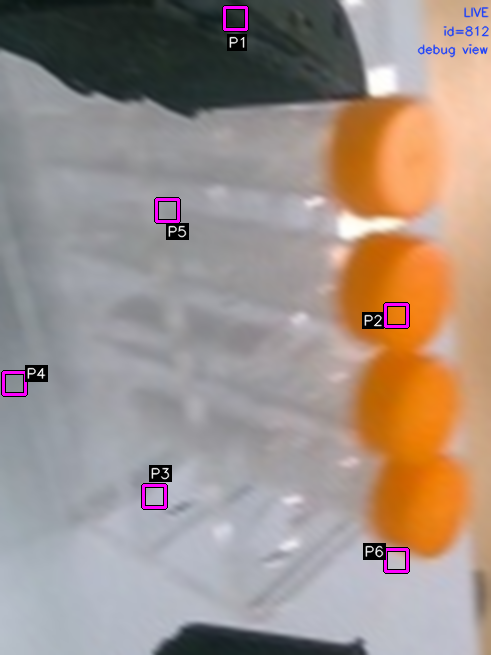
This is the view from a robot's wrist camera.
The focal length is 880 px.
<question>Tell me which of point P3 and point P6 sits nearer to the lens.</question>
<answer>point P3</answer>
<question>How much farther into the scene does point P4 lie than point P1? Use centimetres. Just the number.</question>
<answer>16.3</answer>
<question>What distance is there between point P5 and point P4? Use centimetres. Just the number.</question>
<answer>8.6</answer>
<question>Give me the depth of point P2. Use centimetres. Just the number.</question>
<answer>14.8</answer>
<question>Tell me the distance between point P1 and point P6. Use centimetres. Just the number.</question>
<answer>34.5</answer>
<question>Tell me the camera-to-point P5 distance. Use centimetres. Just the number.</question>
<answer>17.7</answer>
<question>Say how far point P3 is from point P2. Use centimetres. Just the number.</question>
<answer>11.5</answer>
